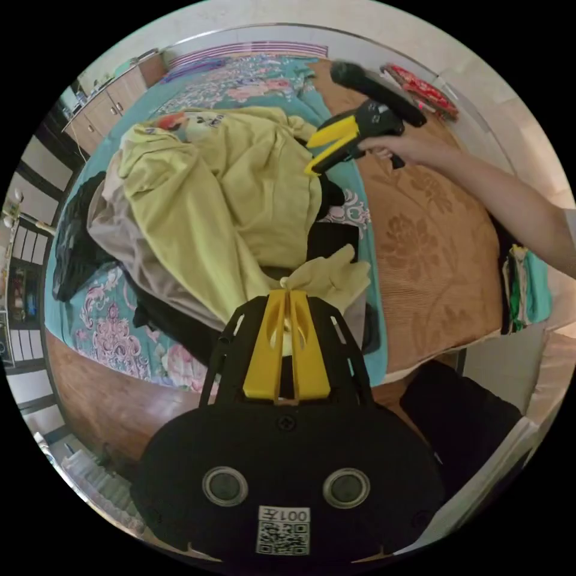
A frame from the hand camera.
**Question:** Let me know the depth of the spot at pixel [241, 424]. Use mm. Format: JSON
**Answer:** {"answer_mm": 45}

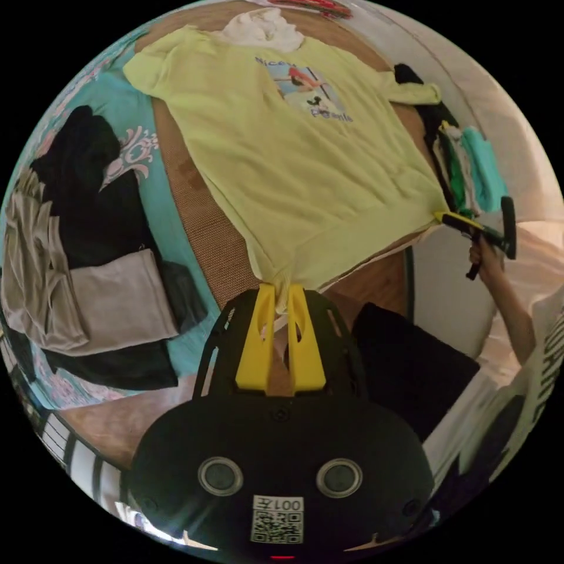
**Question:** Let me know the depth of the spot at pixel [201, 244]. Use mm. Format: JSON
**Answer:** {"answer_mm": 178}

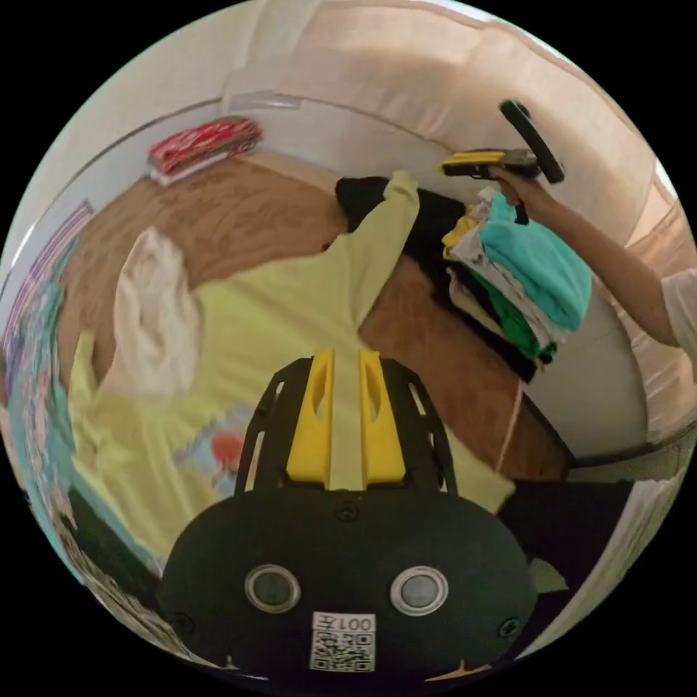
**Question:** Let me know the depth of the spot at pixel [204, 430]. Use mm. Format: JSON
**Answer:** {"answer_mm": 265}

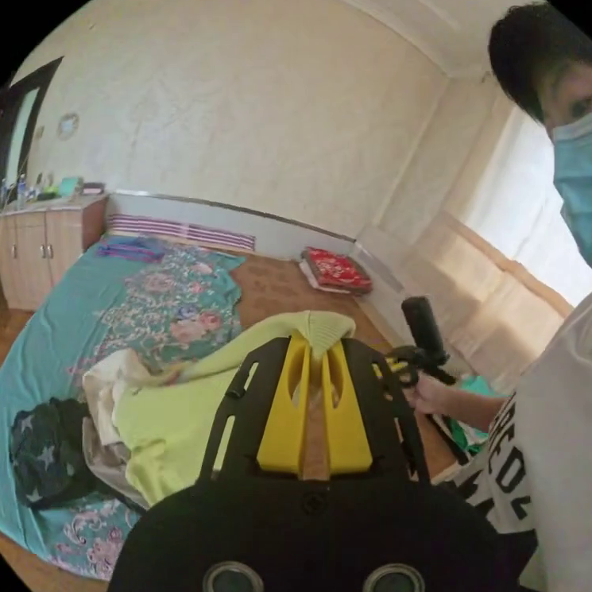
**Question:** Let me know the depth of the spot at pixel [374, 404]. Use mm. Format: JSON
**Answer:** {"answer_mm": 73}

